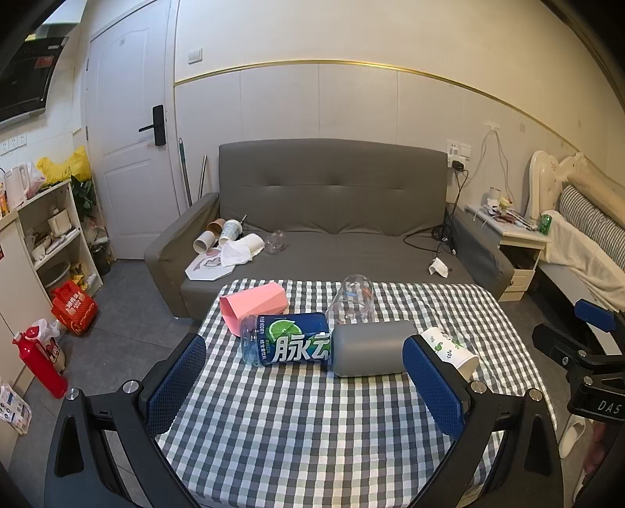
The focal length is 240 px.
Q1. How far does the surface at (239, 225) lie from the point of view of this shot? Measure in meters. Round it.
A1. 1.07

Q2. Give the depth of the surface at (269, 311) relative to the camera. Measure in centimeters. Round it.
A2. 35

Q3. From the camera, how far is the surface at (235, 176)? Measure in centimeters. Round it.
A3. 108

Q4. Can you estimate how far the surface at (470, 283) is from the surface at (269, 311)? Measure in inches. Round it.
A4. 32

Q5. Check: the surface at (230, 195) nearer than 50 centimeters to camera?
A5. No

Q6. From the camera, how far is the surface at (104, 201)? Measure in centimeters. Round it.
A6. 129

